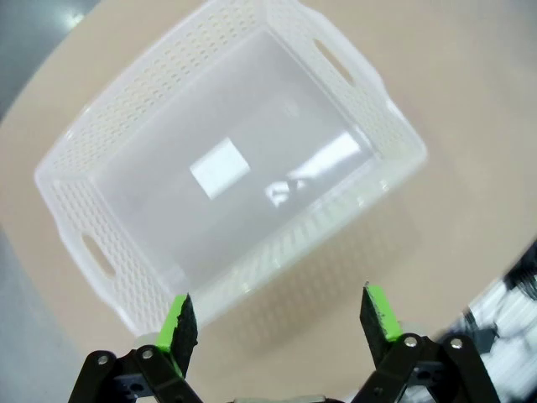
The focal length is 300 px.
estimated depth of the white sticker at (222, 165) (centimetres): 29.4
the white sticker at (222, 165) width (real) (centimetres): 5.1
